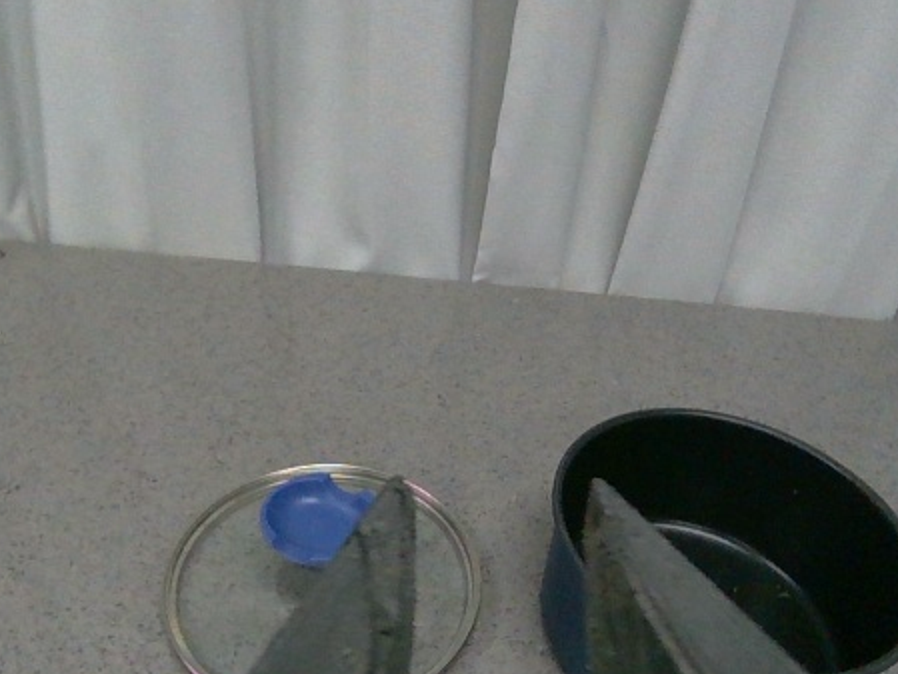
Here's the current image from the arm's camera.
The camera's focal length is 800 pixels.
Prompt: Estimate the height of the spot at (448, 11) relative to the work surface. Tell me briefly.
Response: It's 235 mm up.

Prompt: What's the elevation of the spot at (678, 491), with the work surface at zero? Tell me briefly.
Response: Its height is 38 mm.

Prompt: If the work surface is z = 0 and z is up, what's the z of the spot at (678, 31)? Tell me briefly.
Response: It's 234 mm up.

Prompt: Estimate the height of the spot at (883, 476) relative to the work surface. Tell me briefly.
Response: Its height is 0 mm.

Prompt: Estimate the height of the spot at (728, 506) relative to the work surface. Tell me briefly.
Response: It's 37 mm up.

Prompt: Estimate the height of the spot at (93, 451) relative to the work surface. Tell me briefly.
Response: It's 0 mm up.

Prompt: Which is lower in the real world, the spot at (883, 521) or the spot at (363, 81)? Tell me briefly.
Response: The spot at (883, 521) is lower.

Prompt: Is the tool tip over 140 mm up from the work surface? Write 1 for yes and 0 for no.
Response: 1

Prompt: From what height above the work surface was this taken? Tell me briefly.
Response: It's 351 mm up.

